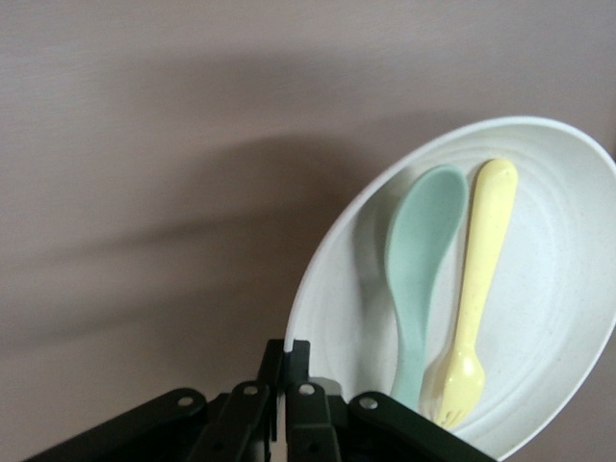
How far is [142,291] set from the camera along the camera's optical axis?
0.738 feet

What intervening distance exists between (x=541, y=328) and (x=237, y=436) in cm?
21.0

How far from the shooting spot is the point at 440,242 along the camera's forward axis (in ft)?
0.590

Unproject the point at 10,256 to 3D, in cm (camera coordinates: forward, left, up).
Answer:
(19.4, 15.8, -1.1)

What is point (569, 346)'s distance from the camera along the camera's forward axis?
0.225m

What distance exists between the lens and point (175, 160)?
20.7 centimetres

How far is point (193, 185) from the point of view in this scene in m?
0.215

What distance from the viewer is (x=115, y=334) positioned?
0.747ft

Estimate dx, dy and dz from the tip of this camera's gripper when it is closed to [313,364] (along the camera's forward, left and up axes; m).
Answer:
(0.012, -0.011, 0.001)

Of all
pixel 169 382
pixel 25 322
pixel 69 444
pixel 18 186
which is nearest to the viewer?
pixel 69 444

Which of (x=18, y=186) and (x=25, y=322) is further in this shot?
(x=25, y=322)

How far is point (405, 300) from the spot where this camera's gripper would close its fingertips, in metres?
0.067

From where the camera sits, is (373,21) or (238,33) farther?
(373,21)

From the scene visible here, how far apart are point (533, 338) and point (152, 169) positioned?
0.246 metres

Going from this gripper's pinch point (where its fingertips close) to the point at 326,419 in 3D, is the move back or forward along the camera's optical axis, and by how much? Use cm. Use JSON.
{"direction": "back", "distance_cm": 6.4}

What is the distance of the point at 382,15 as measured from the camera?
22.0cm

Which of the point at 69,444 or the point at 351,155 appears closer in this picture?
the point at 69,444

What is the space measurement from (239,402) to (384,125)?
19.4 cm

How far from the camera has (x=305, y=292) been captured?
161 mm

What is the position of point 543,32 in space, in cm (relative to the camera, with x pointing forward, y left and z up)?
(26.4, -16.6, 14.5)

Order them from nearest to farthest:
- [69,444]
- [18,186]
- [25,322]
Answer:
[69,444] → [18,186] → [25,322]

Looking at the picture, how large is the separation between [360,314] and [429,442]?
0.315 feet

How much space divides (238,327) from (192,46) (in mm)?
174

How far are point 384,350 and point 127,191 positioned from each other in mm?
165

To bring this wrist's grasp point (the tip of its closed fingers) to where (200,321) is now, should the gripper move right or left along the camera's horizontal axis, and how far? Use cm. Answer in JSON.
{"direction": "left", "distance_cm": 6.2}

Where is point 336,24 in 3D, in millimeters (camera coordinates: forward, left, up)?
(212, -15, 121)

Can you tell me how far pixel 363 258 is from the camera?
0.588ft
